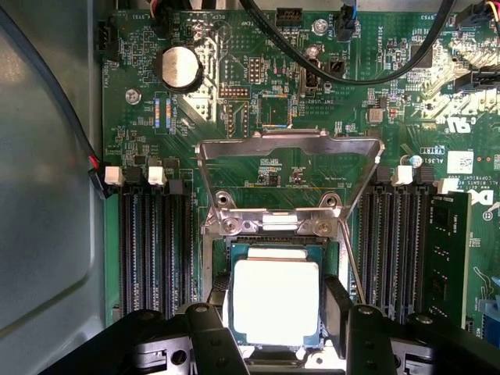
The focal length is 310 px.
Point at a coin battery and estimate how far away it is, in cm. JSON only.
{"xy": [180, 66], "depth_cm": 15.1}
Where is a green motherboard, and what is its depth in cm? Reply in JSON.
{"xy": [258, 109], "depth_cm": 15.7}
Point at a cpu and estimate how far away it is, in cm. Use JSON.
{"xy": [273, 290], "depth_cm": 15.3}
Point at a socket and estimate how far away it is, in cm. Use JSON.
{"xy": [266, 240], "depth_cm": 15.6}
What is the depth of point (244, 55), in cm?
15.5
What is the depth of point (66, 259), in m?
0.134
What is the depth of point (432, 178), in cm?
13.9
